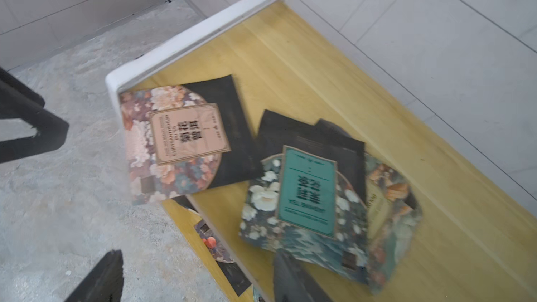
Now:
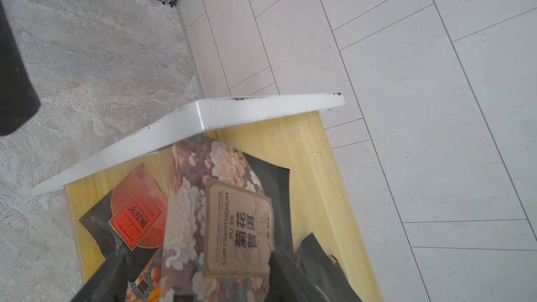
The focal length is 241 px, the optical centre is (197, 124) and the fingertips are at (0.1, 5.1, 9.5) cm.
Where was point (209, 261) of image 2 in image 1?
[161, 156]
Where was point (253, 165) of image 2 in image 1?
[194, 88]
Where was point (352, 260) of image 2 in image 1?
[361, 113]
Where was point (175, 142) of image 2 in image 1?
[121, 104]
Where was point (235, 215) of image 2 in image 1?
[177, 125]
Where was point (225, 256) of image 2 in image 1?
[174, 151]
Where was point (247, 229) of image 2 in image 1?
[191, 130]
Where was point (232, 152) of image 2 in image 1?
[171, 89]
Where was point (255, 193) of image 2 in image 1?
[195, 105]
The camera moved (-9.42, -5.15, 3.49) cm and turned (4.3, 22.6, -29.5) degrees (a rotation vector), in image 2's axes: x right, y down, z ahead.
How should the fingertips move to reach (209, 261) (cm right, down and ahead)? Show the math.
Match in image 1: (161, 156)
Lens distortion: small
Corrected for the turn = (161, 156) rotated by (-4.3, -22.6, 29.5) degrees = (36, 128)
Disparity in x = 36 − 209 = -173 px
Pixels from centre = 36 − 197 = -161 px
Depth = (focal length × move right − pixels from centre × move ahead) ÷ disparity = (241 × (-9.42) − (-161) × 3.49) ÷ (-173) = (-2270.22 − (-561.89)) ÷ (-173) = -1708.33 ÷ (-173) = 9.9 cm
Right of the camera ≈ 0.5 cm
Down from the camera ≈ 5.3 cm
Offset = (right, down, depth) − fingertips = (0.5, 5.3, 9.9) − (0.1, 5.1, 9.5) = (0.4, 0.2, 0.4) cm
Between the fingers? yes
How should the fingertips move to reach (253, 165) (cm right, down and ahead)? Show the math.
Match in image 1: (194, 88)
Lens distortion: small
Corrected for the turn = (194, 88) rotated by (-4.3, -22.6, 29.5) degrees = (114, 82)
Disparity in x = 114 − 253 = -139 px
Pixels from centre = 114 − 197 = -83 px
Depth = (focal length × move right − pixels from centre × move ahead) ÷ disparity = (241 × (-9.42) − (-83) × 3.49) ÷ (-139) = (-2270.22 − (-289.67)) ÷ (-139) = -1980.55 ÷ (-139) = 14.2 cm
Right of the camera = (x − centre x) × depth ÷ focal length = (253 − 197) × 14.2 ÷ 241 = 3.3 cm
Down from the camera = (y − centre y) × depth ÷ focal length = (165 − 124) × 14.2 ÷ 241 = 2.4 cm
Offset = (right, down, depth) − fingertips = (3.3, 2.4, 14.2) − (0.1, 5.1, 9.5) = (3.2, -2.7, 4.7) cm
Between the fingers? no
